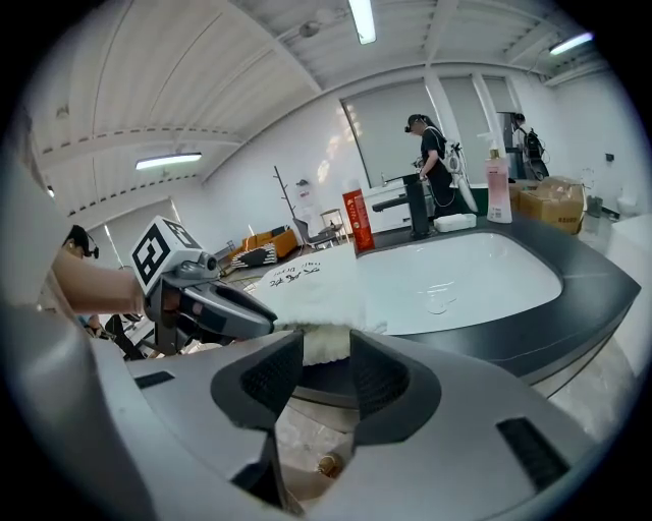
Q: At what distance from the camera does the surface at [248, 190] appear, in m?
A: 3.279 metres
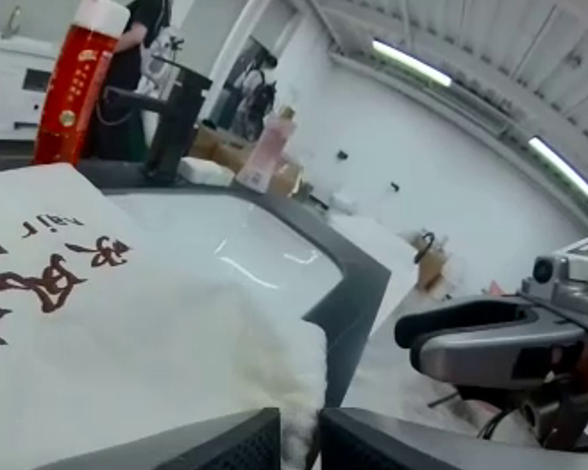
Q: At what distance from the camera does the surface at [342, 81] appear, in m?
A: 4.677 metres
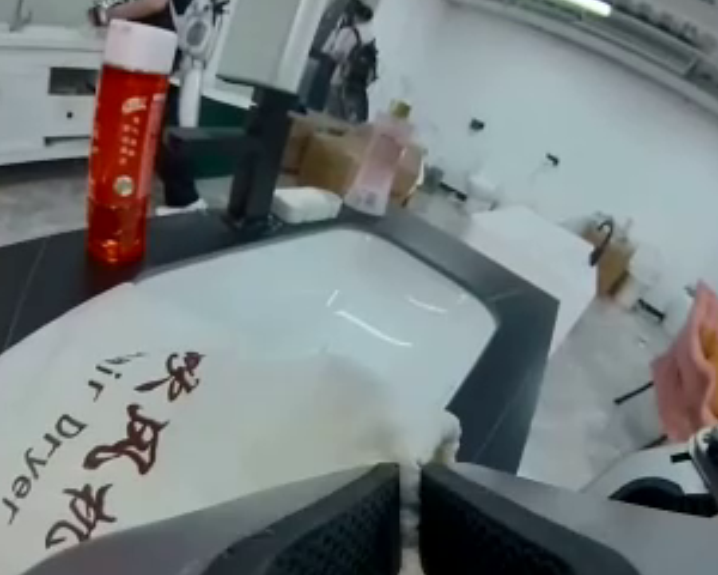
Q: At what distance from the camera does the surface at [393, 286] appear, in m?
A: 0.505 metres
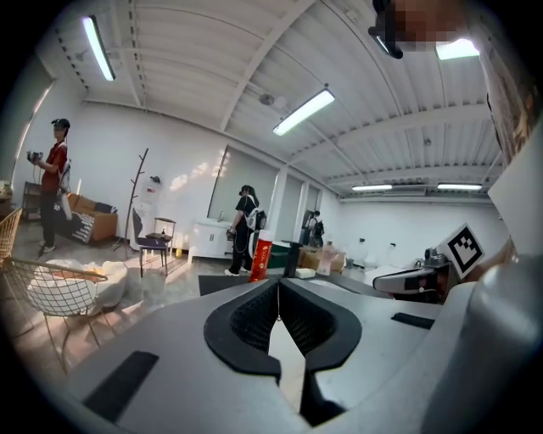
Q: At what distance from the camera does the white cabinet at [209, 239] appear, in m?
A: 2.118 metres
